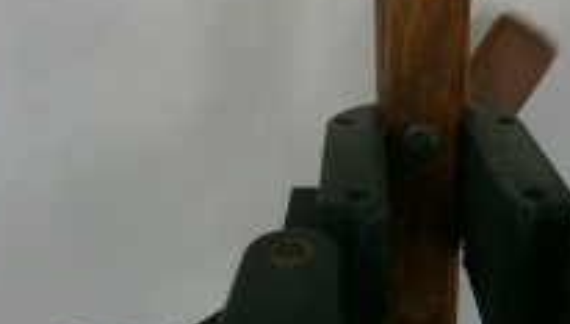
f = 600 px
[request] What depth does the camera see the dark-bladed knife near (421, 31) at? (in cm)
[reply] approximately 7.9 cm
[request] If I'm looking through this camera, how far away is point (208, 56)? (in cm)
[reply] approximately 13.6 cm
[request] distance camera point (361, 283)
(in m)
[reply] approximately 0.072 m
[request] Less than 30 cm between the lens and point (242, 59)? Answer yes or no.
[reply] yes
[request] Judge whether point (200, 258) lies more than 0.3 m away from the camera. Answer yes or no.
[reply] no
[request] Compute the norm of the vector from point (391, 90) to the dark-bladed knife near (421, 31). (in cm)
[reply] approximately 0.9 cm
